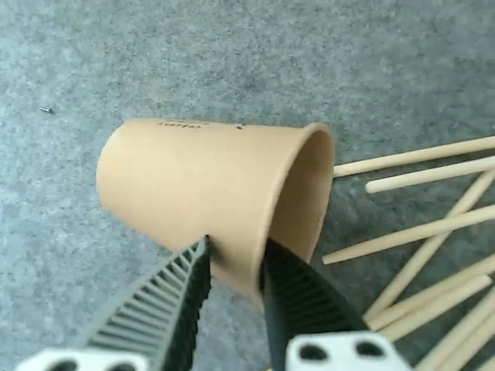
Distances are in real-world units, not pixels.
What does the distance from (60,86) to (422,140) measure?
209mm

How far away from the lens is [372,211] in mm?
174

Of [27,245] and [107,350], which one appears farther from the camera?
[27,245]

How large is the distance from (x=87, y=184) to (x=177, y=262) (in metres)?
0.116

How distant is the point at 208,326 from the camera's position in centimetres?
17.0

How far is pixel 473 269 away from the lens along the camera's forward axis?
0.516ft

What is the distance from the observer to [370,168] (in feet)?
0.574

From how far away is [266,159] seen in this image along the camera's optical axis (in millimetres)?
121

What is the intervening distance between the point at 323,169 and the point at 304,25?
0.268ft

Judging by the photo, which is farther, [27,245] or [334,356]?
[27,245]

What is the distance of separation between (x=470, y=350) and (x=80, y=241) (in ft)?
0.636

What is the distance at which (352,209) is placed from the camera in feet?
0.575

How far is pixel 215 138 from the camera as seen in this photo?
5.77 inches

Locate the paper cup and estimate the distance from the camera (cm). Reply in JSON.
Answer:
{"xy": [202, 182], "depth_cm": 13.6}

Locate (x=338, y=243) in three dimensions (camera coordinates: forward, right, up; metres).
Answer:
(0.174, 0.046, -0.028)

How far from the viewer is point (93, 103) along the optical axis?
20.9 centimetres

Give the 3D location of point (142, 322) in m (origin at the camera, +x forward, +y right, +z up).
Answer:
(0.085, -0.025, -0.033)
